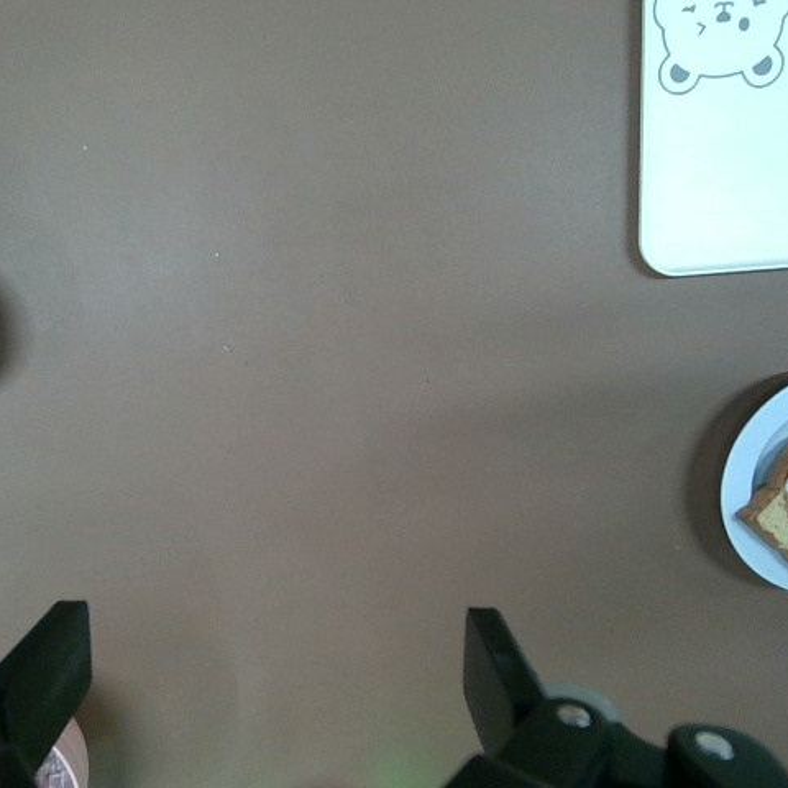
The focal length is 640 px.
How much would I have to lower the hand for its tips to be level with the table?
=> About 17.5 in.
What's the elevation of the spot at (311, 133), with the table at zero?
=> About 0.0 in.
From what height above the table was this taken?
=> About 23.4 in.
